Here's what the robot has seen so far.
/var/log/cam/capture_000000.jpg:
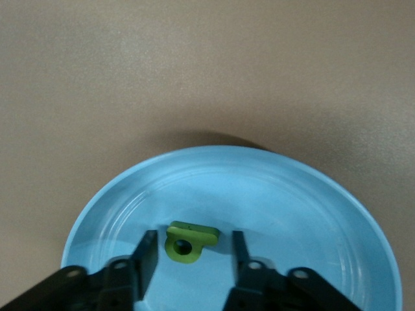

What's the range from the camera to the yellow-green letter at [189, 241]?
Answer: 15.6 centimeters.
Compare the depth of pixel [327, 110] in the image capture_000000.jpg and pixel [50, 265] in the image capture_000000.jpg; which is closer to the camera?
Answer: Pixel [327, 110] in the image capture_000000.jpg.
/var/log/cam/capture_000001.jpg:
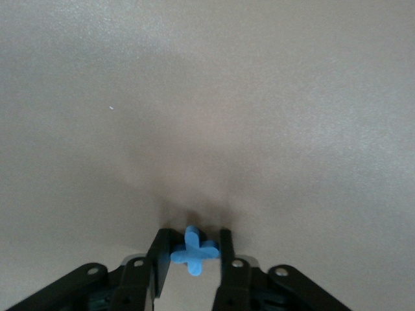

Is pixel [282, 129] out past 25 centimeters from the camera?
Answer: No.
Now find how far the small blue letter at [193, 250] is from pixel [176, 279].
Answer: 3.1 centimeters.
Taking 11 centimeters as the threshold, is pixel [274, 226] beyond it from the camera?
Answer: Yes.
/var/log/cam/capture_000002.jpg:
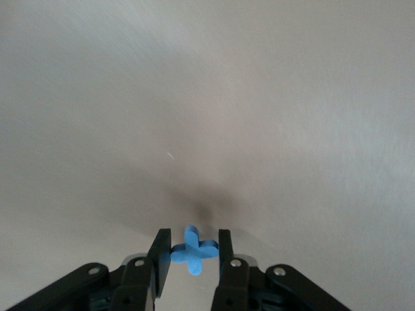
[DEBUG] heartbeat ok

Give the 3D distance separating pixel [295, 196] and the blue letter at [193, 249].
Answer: 7.3 centimeters.
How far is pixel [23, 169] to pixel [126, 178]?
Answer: 7.4 centimeters.
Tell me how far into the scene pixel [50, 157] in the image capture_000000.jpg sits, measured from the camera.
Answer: 16.4 centimeters.
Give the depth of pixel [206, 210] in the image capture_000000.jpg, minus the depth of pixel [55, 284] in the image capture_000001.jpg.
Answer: 5.6 centimeters.
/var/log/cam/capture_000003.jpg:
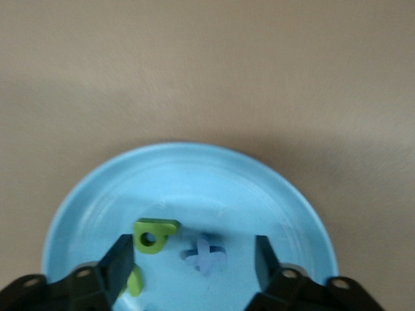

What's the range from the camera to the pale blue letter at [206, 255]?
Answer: 17.9 centimeters.
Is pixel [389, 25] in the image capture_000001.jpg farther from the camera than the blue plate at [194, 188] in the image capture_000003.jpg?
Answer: No.
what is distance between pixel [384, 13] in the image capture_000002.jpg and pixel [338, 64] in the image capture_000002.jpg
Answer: 3.4 centimeters.
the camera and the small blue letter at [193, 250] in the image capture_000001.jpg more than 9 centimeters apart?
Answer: Yes.
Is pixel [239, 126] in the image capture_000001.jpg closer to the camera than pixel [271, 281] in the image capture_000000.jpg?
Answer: No.
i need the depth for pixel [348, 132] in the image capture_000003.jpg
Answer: 17.5 centimeters.
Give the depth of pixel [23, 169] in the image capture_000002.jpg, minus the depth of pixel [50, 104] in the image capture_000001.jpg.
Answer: 3.4 centimeters.
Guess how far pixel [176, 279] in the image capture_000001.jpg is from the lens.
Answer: 16.2 centimeters.
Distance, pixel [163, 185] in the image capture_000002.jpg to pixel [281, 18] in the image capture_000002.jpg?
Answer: 12.5 centimeters.
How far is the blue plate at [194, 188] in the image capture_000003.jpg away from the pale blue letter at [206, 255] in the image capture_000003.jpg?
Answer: 4.9 centimeters.
